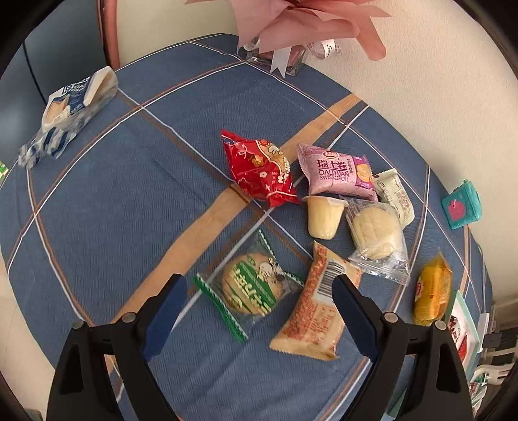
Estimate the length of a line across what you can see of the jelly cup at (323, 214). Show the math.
True size: about 4.1 cm
Edge pixels: (320, 239), (326, 196)
Size in pixels = sqrt((326 - 320)^2 + (239 - 196)^2) = 43 px
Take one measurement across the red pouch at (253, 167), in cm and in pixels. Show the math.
True size: about 5.1 cm
Edge pixels: (231, 174), (287, 159)
Size in pixels = sqrt((287 - 231)^2 + (174 - 159)^2) = 58 px
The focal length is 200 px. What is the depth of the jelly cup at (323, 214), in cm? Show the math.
Depth = focal length * true size / size in pixels = 200 * 4.1 / 43 = 19.1 cm
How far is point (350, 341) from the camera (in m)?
0.168
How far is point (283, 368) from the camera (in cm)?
14.8
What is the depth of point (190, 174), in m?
0.194
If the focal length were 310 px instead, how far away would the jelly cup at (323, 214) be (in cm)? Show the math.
Depth = focal length * true size / size in pixels = 310 * 4.1 / 43 = 29.6 cm
